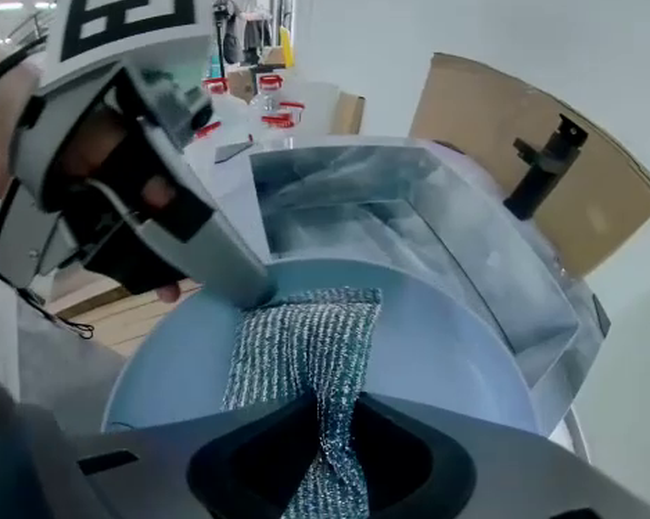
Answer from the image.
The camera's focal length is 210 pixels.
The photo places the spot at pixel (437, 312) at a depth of 12.4cm.
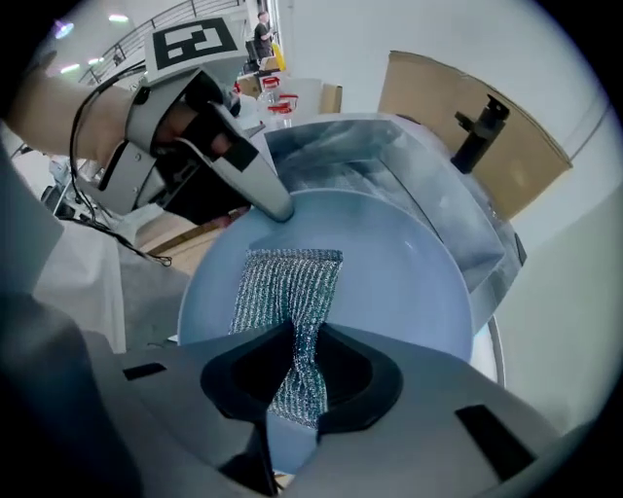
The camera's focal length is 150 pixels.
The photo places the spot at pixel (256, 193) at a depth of 9.7cm.
